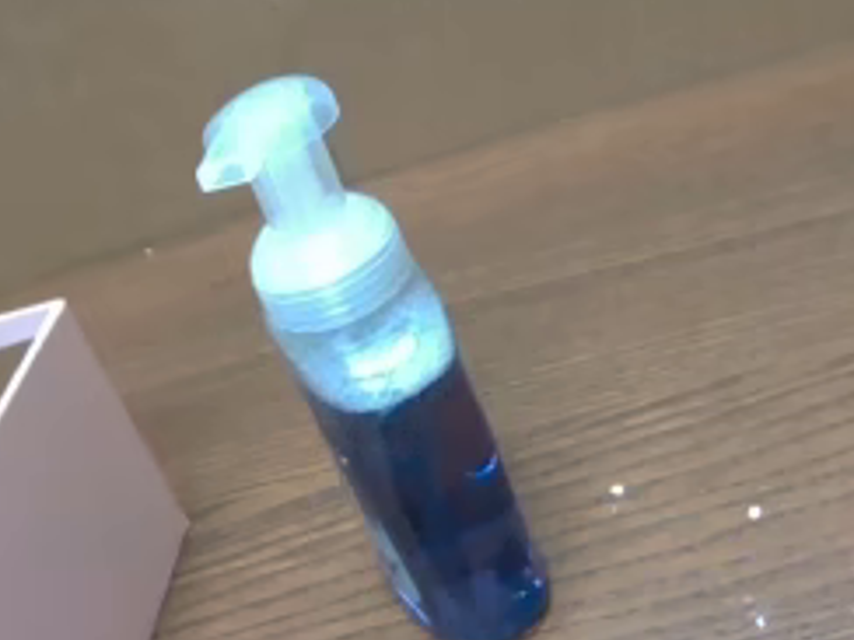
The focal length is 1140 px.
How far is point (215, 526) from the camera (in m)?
0.414
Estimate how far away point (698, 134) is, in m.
0.564
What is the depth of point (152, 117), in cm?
63.3
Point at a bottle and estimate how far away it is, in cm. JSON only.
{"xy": [344, 295], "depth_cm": 28.5}
